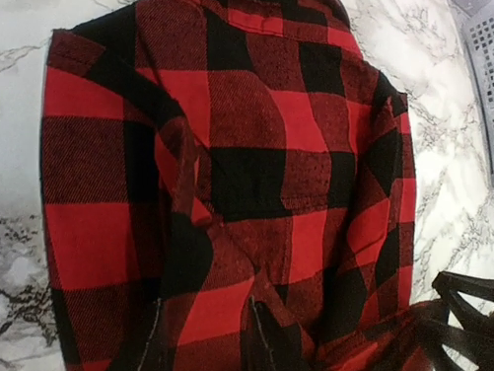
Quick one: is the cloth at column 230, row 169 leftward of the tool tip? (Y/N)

N

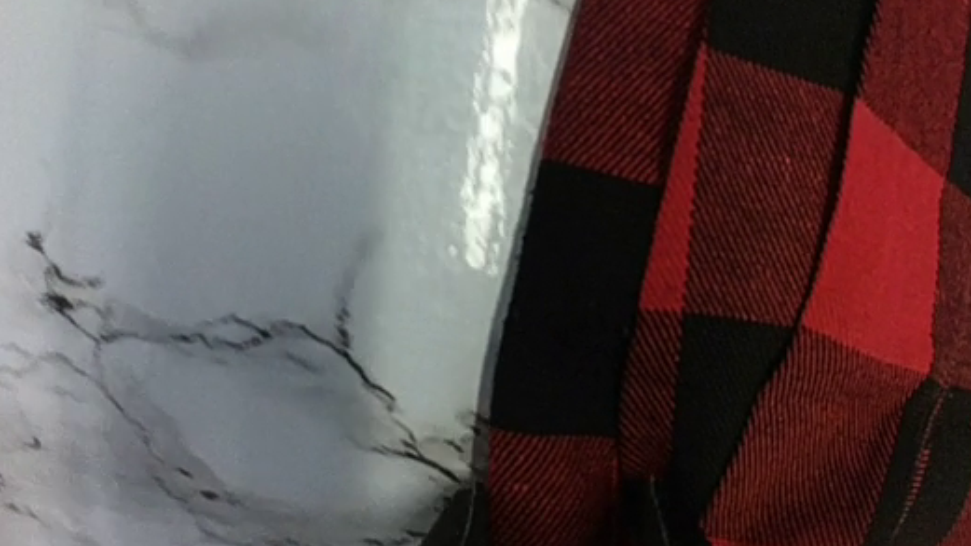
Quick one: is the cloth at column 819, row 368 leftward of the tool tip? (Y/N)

N

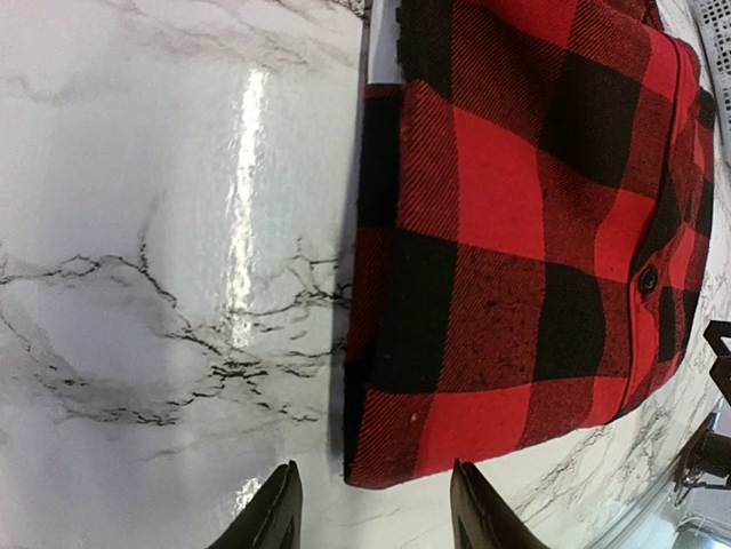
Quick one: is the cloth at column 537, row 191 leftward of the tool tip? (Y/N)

N

